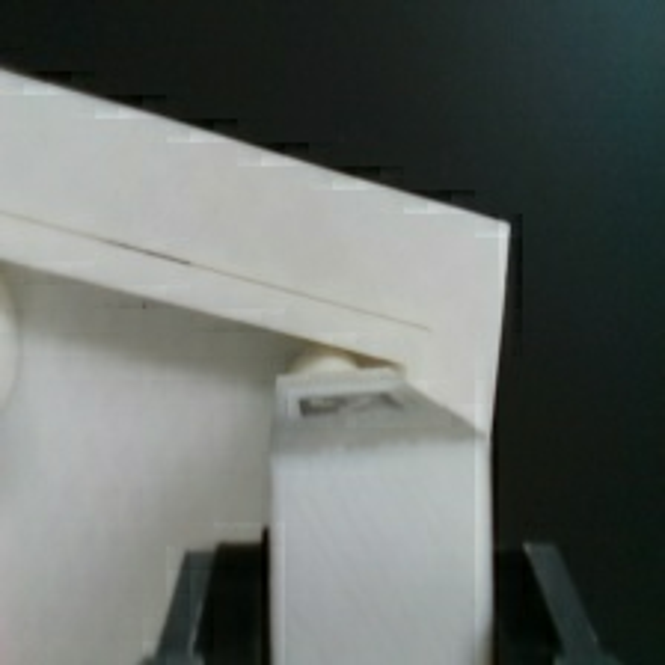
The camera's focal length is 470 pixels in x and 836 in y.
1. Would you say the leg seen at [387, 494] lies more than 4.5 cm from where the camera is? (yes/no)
yes
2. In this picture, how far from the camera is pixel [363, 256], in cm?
13.0 cm
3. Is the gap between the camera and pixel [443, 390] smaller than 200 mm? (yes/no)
yes
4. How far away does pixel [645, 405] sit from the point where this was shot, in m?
0.171 m
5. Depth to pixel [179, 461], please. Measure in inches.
6.1 in
